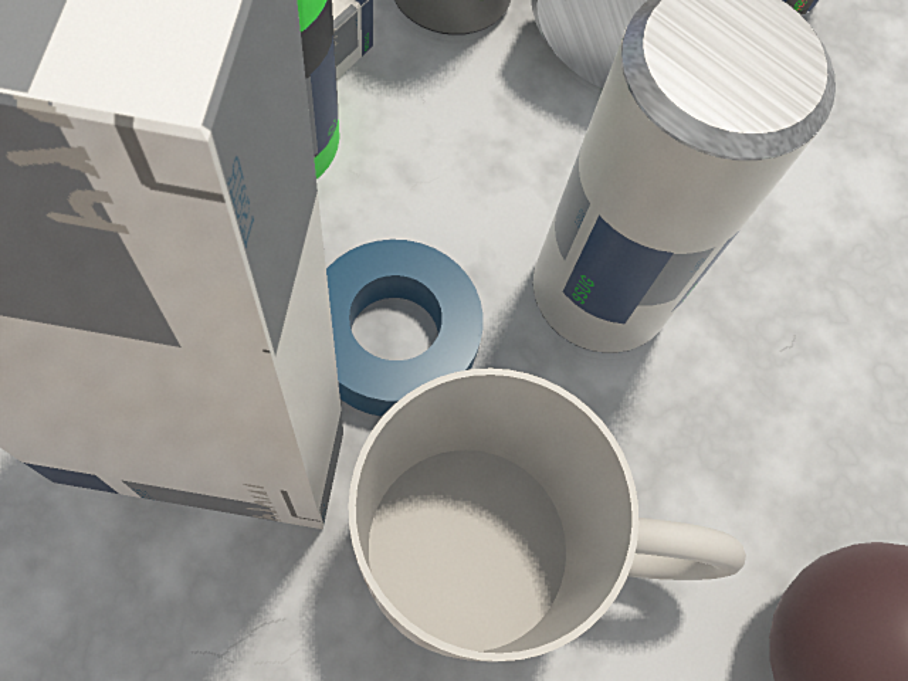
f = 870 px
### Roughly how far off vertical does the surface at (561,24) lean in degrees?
About 0 degrees

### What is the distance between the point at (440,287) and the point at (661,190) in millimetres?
About 104 mm

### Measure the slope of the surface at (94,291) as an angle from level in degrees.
About 90 degrees

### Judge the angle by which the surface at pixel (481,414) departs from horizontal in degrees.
About 87 degrees

